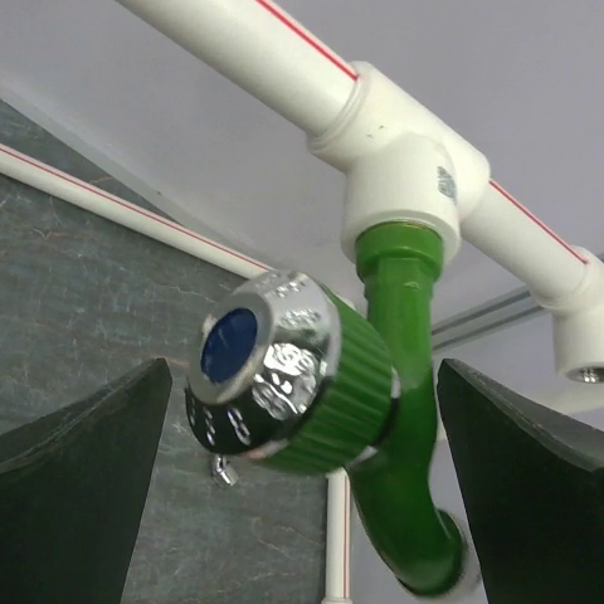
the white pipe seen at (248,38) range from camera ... 0.134 metres
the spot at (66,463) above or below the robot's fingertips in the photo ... below
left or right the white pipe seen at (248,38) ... left
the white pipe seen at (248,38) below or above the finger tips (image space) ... above
